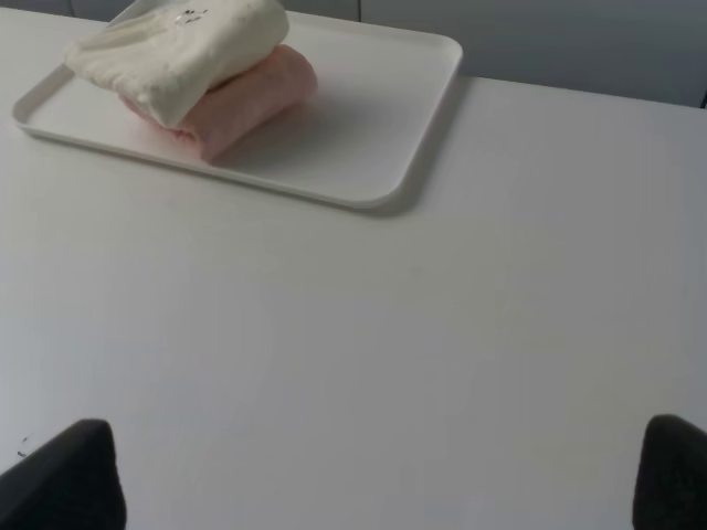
Input: please estimate depth for the cream-white towel at pixel column 178, row 50
Tell me briefly.
Output: Approximately 54.9 cm.
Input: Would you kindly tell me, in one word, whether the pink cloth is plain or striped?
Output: Plain
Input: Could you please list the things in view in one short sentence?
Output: A cream cloth and a pink cloth are on a white tray on a white tabletop, with dark gripper tips at the lower edges.
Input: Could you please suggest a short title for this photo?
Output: Folded cloths on a tray
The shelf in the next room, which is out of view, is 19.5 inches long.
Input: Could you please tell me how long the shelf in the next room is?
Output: 19.5 inches
Input: Which is the more distant of pixel column 479, row 261 and the tray at pixel column 376, row 145? Tell me briefly.
Output: Probably the tray at pixel column 376, row 145.
